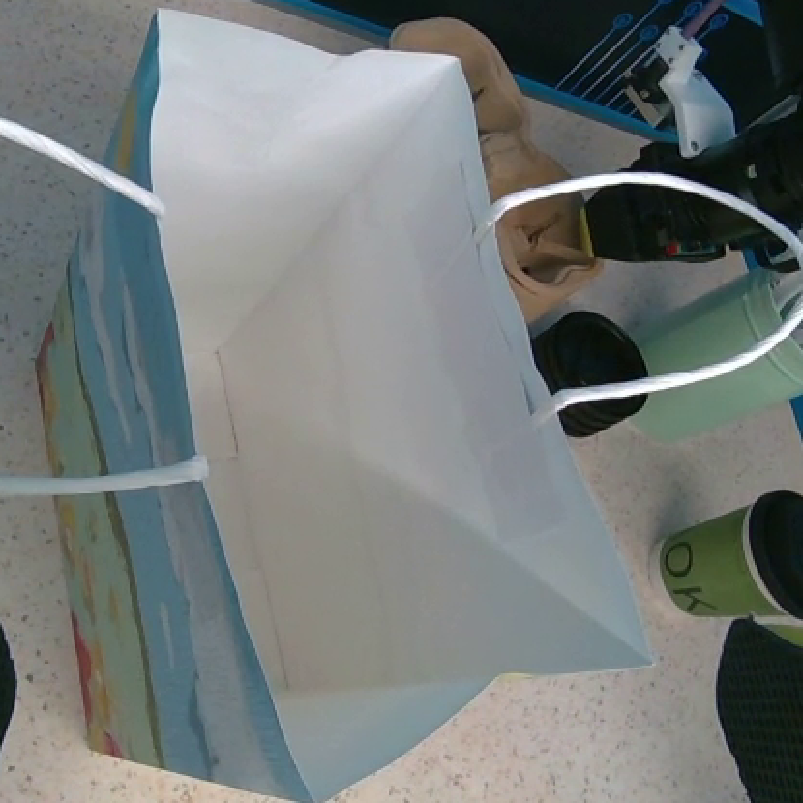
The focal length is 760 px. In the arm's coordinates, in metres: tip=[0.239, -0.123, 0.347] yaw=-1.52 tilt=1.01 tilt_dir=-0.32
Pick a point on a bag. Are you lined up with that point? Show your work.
Bag: pixel (374, 405)
Spot straight below the gripper: (19, 714)
Offset right in the picture ~ 0.096 m
Offset up in the picture ~ 0.117 m
Picture right, in the arm's axes = (cos(yaw), sin(yaw)) = (cos(-1.52), sin(-1.52)) = (0.051, -0.999)
Picture up, in the arm's axes = (-sin(yaw), cos(yaw)) = (0.999, 0.051)
Move = offset right * picture right + offset up * picture up = 0.096 * (0.051, -0.999) + 0.117 * (0.999, 0.051) = (0.122, -0.090) m
New position = tip + move = (0.239, -0.123) + (0.122, -0.090) = (0.361, -0.213) m
Distance to move = sqrt(0.122**2 + (-0.090)**2) = 0.152 m
Lined up (within 0.02 m)? 0.152 >= 0.02, so no
